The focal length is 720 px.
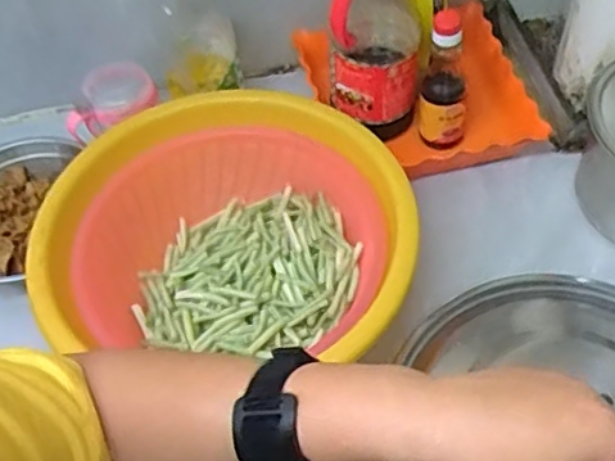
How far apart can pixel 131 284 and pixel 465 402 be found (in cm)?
48.5

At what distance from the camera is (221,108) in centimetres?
76.0

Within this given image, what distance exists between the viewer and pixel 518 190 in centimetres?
80.5

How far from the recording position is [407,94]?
816 millimetres

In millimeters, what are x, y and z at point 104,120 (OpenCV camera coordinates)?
(-228, -124, 818)

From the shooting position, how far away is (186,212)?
0.783 meters

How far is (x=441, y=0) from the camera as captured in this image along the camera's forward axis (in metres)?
0.778

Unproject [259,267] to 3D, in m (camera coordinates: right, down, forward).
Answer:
(-0.046, 0.037, 0.704)

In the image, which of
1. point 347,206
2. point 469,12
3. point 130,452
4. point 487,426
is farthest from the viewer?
point 469,12

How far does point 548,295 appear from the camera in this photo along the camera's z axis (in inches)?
28.13

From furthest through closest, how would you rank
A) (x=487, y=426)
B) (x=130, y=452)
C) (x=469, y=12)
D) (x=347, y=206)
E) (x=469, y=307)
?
(x=469, y=12) > (x=347, y=206) > (x=469, y=307) > (x=130, y=452) > (x=487, y=426)

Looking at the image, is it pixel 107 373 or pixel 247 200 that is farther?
pixel 247 200

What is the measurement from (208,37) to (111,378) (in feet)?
1.725

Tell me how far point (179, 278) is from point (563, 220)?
41.9 cm

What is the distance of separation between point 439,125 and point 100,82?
1.292 feet

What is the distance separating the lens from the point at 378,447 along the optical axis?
0.335 metres

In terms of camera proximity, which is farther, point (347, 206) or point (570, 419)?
point (347, 206)

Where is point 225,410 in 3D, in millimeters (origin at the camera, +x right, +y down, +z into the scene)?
(-42, 92, 367)

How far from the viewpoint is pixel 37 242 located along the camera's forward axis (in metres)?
0.665

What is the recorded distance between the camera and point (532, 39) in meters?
0.989

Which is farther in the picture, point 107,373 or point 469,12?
point 469,12

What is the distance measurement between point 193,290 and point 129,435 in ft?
1.043

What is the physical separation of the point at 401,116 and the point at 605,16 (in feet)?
0.790
